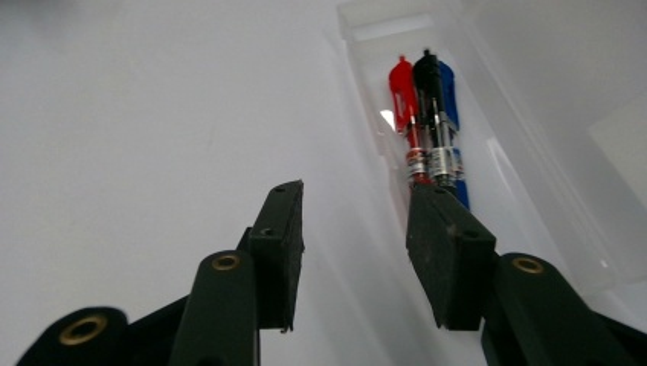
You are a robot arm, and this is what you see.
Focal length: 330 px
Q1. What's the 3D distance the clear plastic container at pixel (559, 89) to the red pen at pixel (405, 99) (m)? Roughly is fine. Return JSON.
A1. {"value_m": 0.09}

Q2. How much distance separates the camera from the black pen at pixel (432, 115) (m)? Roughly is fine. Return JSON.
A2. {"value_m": 0.18}

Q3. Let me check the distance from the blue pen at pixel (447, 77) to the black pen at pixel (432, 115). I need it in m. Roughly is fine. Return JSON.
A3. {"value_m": 0.04}

